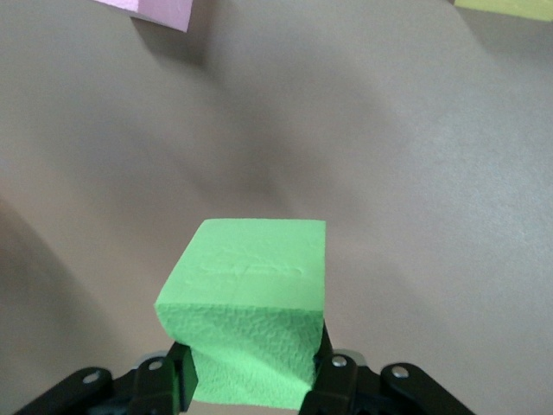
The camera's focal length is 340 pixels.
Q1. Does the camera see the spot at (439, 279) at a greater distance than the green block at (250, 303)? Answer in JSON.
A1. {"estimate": true}

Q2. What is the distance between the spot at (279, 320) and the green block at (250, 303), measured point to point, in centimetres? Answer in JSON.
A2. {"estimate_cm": 1.1}

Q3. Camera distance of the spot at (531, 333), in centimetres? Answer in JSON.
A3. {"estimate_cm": 26.6}

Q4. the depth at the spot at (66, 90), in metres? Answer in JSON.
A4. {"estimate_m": 0.326}

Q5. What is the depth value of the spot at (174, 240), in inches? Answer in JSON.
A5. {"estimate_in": 13.3}

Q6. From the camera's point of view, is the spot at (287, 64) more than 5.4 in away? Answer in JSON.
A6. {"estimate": true}

